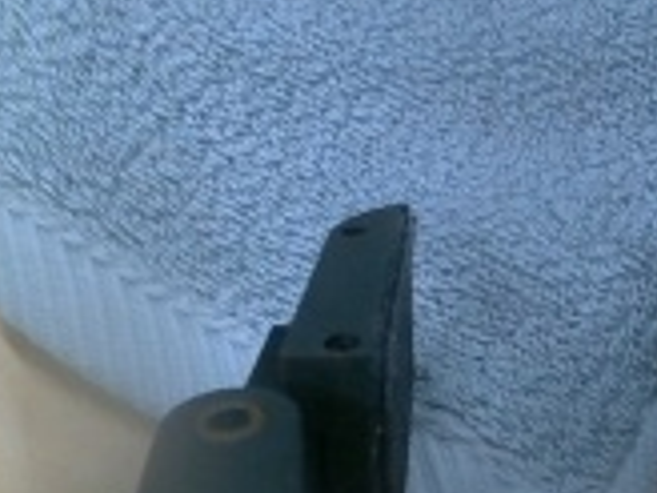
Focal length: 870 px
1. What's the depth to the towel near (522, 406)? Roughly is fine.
Its depth is about 9cm.
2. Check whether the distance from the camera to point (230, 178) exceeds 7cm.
yes
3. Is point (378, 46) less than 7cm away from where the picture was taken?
no
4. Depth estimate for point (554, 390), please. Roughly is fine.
Looks like 9cm.
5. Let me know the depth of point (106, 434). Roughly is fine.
12cm or so.
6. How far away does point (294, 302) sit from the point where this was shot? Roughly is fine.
Approximately 11cm.
